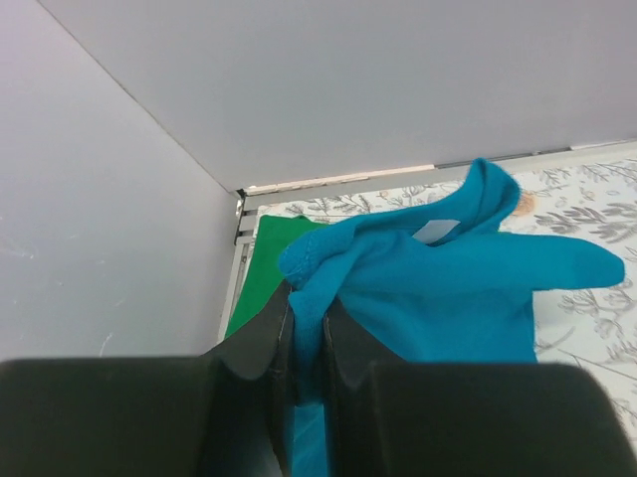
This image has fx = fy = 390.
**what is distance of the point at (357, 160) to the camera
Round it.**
approx. 0.43m

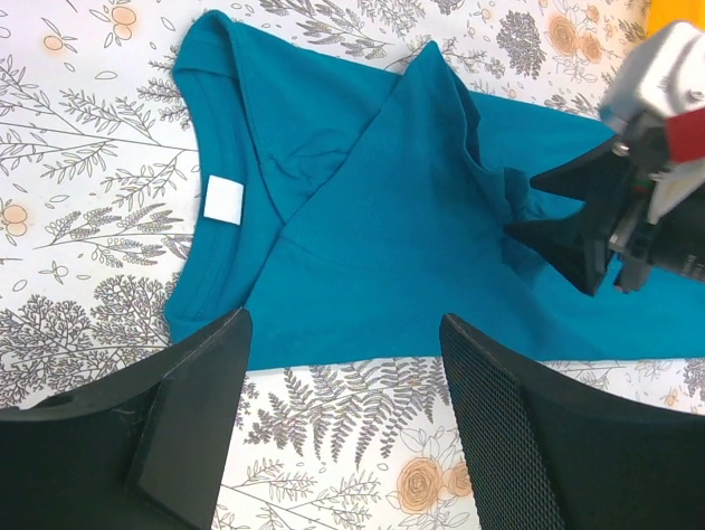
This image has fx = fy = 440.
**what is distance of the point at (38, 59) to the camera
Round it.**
approx. 0.23m

